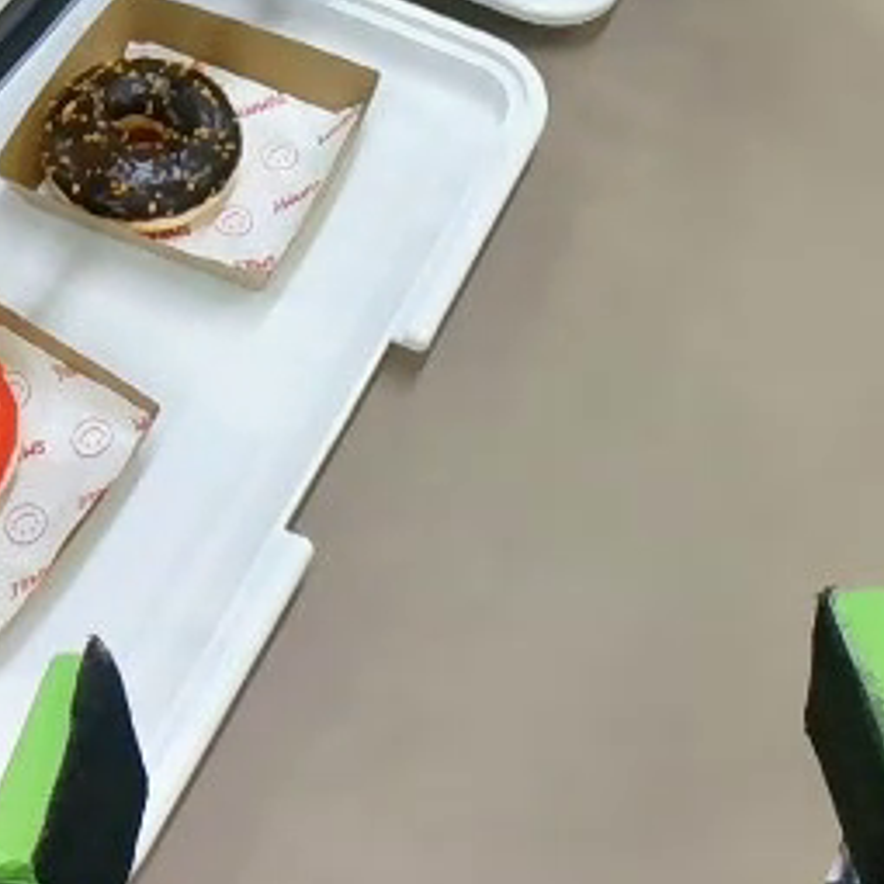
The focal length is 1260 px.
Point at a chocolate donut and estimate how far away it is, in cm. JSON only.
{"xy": [140, 136], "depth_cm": 57.3}
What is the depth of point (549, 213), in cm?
60.3
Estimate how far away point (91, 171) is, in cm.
55.8
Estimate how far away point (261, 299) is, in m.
0.559
